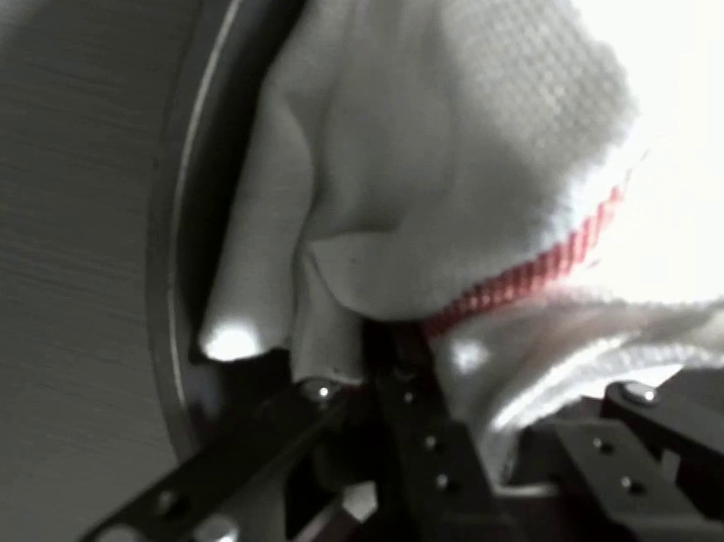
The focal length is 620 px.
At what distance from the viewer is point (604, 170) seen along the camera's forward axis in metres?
0.11

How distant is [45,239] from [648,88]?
0.550 feet

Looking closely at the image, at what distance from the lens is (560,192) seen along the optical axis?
0.11 metres

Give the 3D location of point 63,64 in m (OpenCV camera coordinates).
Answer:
(-0.080, -0.056, 0.162)

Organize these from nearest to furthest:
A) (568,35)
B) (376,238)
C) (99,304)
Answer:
(568,35) → (376,238) → (99,304)

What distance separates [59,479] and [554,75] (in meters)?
0.23

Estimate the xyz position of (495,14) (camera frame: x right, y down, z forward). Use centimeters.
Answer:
(2.3, -4.5, 11.2)

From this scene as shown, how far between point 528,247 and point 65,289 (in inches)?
5.85

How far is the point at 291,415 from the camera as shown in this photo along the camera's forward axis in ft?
0.36

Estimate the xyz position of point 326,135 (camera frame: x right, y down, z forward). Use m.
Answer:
(-0.009, -0.032, 0.148)

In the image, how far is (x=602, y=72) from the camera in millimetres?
106

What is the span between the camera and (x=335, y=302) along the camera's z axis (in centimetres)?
14.7

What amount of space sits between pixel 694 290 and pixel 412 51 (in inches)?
2.79

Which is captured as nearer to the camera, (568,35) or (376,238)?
(568,35)

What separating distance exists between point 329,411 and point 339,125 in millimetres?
68

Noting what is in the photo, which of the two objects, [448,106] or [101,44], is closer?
[448,106]

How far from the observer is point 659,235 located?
0.399 feet

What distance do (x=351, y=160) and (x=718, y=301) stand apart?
0.259ft

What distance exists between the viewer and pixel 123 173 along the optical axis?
17.4 centimetres

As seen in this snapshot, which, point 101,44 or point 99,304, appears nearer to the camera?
point 101,44

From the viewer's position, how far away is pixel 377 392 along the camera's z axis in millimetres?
126

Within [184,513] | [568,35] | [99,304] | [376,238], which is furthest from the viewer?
[99,304]

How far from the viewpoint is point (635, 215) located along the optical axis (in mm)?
119
